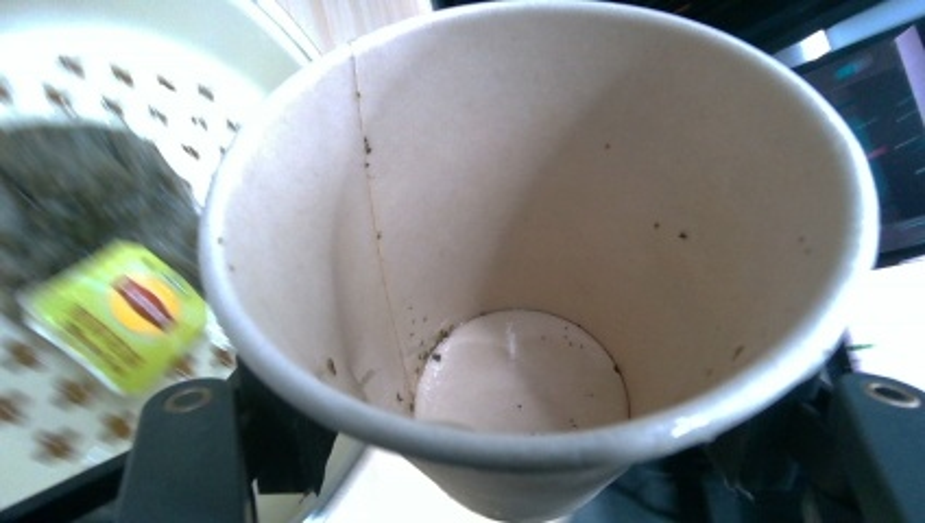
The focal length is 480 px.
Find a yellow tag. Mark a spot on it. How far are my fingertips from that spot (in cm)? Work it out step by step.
Where the fingertips would meet: pixel (499, 289), depth ≈ 11.2 cm
Yellow tag: pixel (114, 314), depth ≈ 10.5 cm
Ahead = object depth − fingertip depth = 10.5 − 11.2 = -0.7 cm
Right of the fingertips ≈ -8.7 cm
Down from the fingertips ≈ 0.6 cm
Total distance = √(ahead² + right² + down²) = √((-0.7)² + (-8.7)² + 0.6²) = 8.7 cm
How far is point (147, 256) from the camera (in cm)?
11.8
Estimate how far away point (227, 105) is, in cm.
15.3
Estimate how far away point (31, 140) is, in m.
0.113
